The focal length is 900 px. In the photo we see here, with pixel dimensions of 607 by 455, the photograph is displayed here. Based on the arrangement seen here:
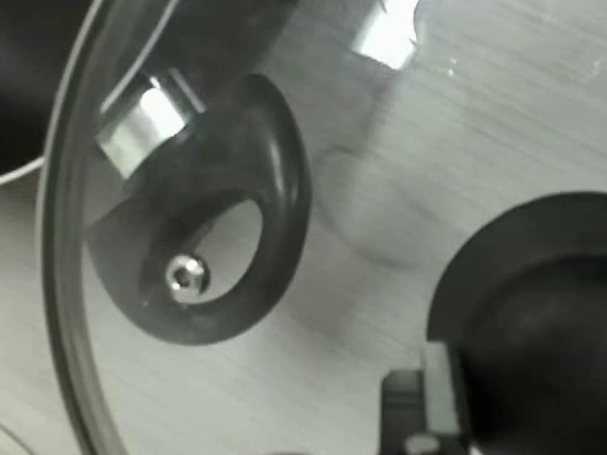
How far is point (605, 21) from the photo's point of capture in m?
0.306

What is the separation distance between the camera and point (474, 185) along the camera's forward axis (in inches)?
13.35

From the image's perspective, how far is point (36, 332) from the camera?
45.2 cm

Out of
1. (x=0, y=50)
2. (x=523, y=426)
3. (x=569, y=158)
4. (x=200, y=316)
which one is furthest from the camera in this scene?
(x=0, y=50)

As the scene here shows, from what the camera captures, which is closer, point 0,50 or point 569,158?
point 569,158

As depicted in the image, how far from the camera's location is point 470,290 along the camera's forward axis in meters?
0.163

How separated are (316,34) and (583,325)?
228 millimetres

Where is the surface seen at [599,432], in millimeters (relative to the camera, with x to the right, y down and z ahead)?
(50, 35, 147)

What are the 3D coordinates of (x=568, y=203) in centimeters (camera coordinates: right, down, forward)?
(5.0, -0.5, 16.6)

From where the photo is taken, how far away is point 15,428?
1.559ft

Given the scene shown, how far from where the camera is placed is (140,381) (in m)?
0.431

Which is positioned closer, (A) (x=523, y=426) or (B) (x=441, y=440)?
(B) (x=441, y=440)

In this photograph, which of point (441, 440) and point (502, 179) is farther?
point (502, 179)

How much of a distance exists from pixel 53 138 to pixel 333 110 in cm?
15.6

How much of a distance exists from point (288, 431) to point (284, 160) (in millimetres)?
189

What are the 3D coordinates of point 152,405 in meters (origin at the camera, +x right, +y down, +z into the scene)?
(-0.071, 0.085, 0.431)

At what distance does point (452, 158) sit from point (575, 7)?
7.0cm

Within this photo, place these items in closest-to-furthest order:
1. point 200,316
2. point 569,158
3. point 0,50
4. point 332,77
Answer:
1. point 200,316
2. point 569,158
3. point 332,77
4. point 0,50

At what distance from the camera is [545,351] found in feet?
0.490

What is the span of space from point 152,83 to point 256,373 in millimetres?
205

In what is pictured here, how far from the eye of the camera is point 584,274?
151mm

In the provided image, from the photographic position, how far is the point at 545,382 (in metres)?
0.149

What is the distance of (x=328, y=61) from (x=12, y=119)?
140 mm
